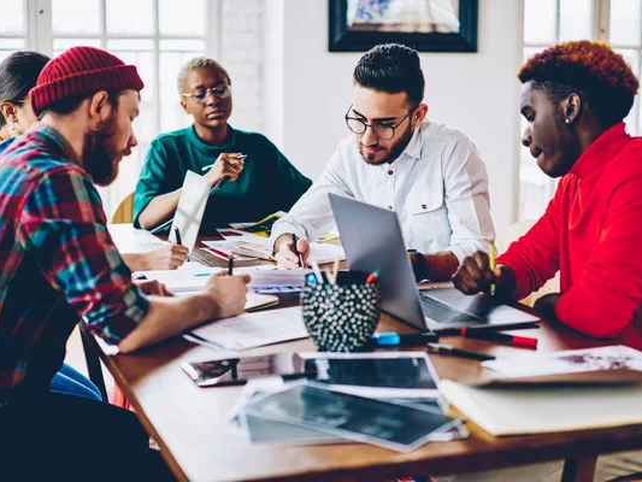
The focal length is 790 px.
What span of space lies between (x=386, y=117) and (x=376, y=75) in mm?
115

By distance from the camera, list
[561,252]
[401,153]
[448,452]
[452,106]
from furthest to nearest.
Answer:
[452,106] → [401,153] → [561,252] → [448,452]

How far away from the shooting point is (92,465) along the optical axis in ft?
4.40

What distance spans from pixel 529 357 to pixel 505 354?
70 millimetres

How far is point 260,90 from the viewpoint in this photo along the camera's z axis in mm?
4393

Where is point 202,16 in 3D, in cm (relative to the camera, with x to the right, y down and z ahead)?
(-65, -124, 437)

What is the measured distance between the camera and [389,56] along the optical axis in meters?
2.15

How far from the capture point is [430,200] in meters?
2.28

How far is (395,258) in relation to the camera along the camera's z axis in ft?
4.35

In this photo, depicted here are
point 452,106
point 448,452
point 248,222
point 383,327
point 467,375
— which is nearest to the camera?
point 448,452

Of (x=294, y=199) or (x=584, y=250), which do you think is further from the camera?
(x=294, y=199)

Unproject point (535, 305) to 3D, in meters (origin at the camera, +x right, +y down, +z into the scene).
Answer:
(0.42, 0.13, 1.56)

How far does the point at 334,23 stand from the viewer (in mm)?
4106

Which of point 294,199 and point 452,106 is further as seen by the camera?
point 452,106

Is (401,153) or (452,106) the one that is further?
(452,106)

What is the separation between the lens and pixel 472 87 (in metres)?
4.34

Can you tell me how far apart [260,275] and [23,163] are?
609 mm

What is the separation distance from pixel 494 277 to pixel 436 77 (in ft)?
9.49

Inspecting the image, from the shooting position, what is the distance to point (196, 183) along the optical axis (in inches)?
89.2

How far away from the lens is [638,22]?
4.81 m

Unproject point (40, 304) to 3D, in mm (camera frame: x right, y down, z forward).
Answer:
(-459, 104, 1298)

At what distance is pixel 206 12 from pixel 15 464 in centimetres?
349

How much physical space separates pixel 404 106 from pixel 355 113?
0.13m
